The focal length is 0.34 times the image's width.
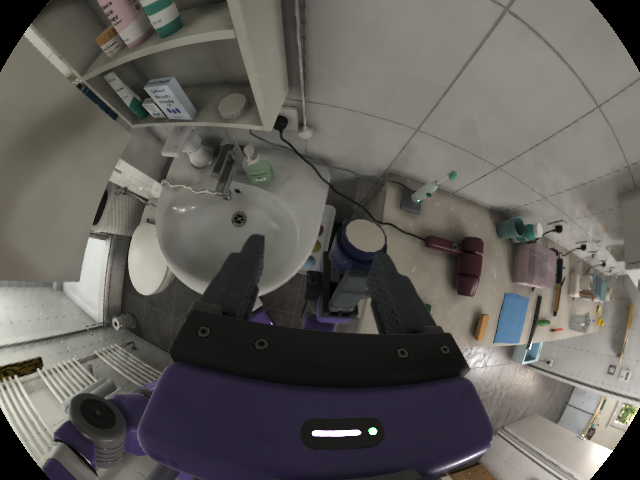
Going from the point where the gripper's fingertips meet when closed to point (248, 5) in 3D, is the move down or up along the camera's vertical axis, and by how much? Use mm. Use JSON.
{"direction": "up", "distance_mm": 256}

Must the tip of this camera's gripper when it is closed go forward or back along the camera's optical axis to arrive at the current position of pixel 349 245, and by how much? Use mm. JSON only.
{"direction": "forward", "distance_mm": 51}

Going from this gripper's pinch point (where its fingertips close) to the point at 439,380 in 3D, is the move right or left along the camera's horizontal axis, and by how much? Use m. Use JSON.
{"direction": "right", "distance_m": 0.038}

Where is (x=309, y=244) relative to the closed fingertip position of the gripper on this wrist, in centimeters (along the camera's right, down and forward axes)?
(-2.8, -0.2, 45.7)

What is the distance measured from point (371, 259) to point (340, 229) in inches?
1.79

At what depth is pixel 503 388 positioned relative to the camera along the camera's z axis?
1329 mm

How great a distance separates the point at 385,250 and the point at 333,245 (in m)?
0.06

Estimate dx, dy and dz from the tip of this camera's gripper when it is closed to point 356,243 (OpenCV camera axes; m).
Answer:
(0.036, -0.011, 0.051)

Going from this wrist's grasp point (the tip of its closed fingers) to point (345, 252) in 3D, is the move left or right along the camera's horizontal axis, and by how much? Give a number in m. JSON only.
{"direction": "right", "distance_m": 0.026}

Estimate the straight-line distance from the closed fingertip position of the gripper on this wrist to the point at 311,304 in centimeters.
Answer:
21.0

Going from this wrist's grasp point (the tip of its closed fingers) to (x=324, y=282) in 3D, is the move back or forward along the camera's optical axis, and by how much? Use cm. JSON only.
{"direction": "forward", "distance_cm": 13.7}

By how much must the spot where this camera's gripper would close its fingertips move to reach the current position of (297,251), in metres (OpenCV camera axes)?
(-0.062, 0.018, 0.455)

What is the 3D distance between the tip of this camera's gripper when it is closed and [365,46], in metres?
0.33

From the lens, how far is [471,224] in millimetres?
623

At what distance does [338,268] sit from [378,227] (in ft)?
0.20

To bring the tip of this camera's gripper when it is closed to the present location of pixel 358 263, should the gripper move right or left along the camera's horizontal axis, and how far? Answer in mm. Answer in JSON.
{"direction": "right", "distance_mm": 38}

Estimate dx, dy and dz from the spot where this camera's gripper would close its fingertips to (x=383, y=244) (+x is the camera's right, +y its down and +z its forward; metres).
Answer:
(0.064, -0.010, 0.056)

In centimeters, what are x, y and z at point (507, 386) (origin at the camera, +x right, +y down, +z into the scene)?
(202.6, 158.3, 133.1)

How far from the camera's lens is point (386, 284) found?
116 millimetres

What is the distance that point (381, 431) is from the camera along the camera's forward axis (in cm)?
3.4
